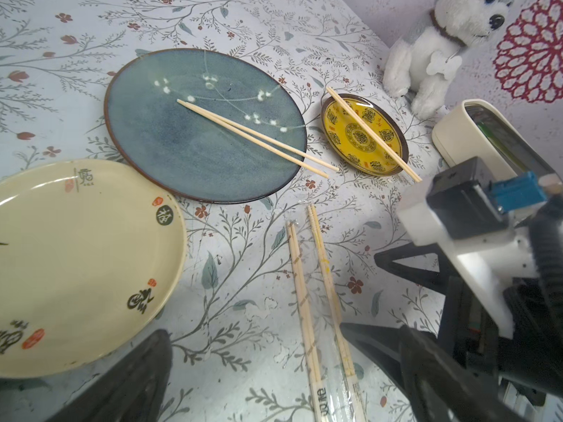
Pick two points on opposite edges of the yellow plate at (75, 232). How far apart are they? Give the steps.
Actual size ≈ 14.6 cm
Opposite edges: (75, 160), (75, 367)
Size in the image = 367 - 160 = 207 px
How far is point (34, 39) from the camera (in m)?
0.261
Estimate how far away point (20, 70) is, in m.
0.240
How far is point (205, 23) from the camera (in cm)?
37.8
